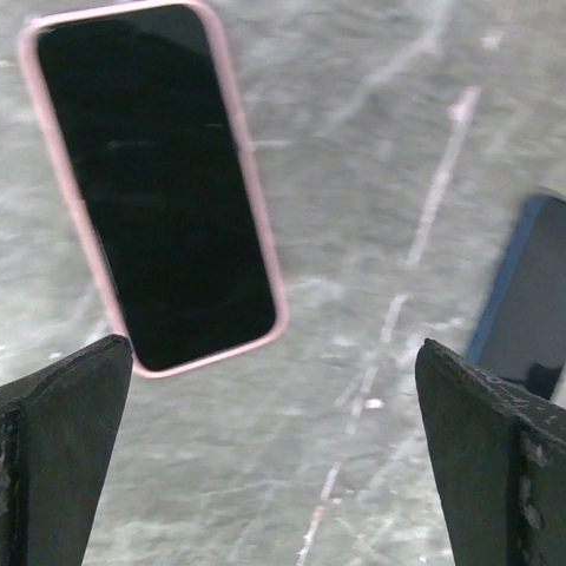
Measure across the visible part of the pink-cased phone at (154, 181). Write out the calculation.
Actual size ≈ 8.1 cm
Edges: (68, 208), (252, 152)
Size in the image = √((252 − 68)² + (208 − 152)²) = 192 px
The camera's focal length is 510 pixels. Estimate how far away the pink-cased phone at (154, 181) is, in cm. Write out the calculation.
Depth = focal length × actual size ÷ size in the image = 510 × 8.1 ÷ 192 = 21.5 cm
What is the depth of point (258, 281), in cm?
23.5
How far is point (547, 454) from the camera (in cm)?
7.2
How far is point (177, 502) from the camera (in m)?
0.257
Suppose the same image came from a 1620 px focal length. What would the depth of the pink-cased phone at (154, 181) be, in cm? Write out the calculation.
Depth = focal length × actual size ÷ size in the image = 1620 × 8.1 ÷ 192 = 68.3 cm
